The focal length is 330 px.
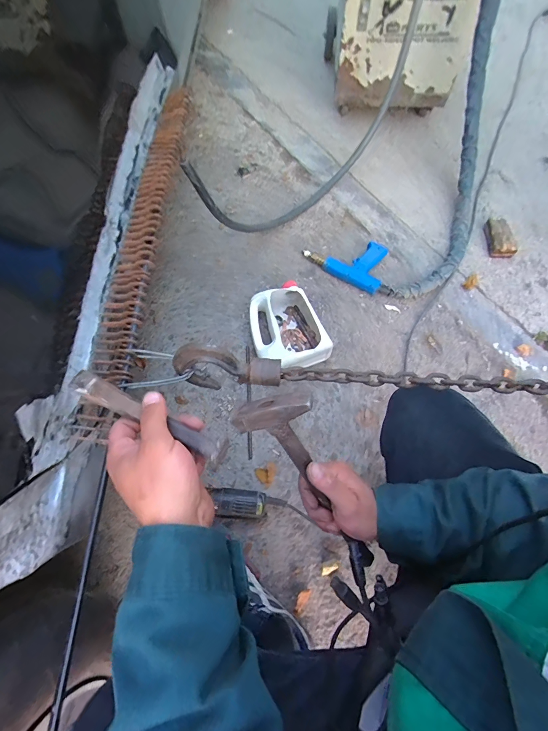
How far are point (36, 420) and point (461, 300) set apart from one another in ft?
3.319

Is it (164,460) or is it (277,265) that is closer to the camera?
(164,460)

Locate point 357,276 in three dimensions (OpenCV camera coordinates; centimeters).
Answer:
(23.7, -25.4, 95.0)

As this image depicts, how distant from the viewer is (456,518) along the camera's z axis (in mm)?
359

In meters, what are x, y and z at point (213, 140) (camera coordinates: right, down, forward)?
(-0.229, -0.853, 1.262)

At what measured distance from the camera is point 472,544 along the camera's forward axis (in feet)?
1.129

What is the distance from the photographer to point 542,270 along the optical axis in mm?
958

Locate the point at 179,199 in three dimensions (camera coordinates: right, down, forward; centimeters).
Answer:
(-32.1, -56.6, 113.7)

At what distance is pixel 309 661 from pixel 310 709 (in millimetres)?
53

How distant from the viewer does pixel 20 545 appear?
0.992ft

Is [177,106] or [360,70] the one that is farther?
[360,70]

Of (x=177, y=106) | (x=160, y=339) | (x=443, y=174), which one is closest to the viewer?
(x=177, y=106)

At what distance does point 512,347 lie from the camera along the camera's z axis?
88.5 cm

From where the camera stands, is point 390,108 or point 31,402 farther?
point 390,108

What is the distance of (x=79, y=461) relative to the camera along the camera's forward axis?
0.390 meters

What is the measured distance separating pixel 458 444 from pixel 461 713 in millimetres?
358

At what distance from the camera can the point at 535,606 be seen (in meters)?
0.226

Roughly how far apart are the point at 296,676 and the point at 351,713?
0.187 feet

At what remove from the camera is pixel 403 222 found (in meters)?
1.066

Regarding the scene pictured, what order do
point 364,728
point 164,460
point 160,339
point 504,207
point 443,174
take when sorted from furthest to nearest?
point 443,174
point 504,207
point 160,339
point 364,728
point 164,460

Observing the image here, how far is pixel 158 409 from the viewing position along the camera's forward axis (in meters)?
0.306

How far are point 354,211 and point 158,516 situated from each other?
1.106 m

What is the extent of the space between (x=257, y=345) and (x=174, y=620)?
658 millimetres
